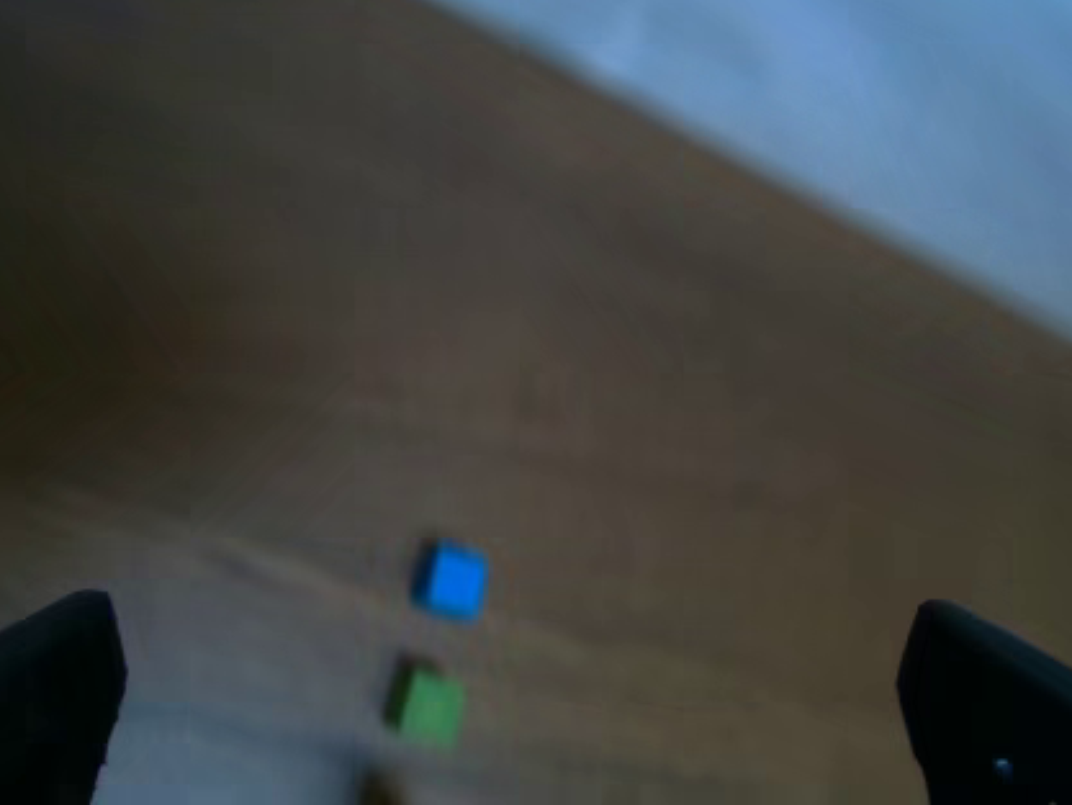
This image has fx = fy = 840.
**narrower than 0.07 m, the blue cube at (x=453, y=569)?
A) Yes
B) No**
A

